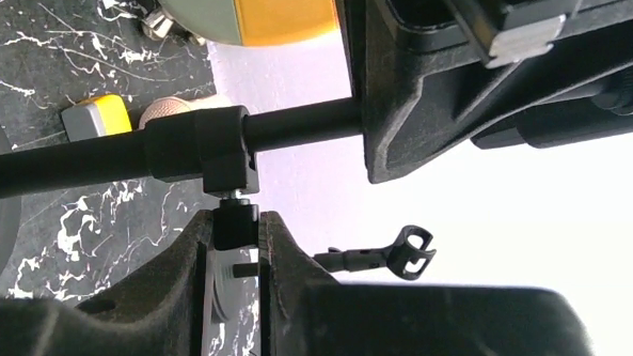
Exercise: find the lateral displacement from the fingertips to the yellow-and-grey block near <94, 119>. Give it in metres. -> Left 0.095 m
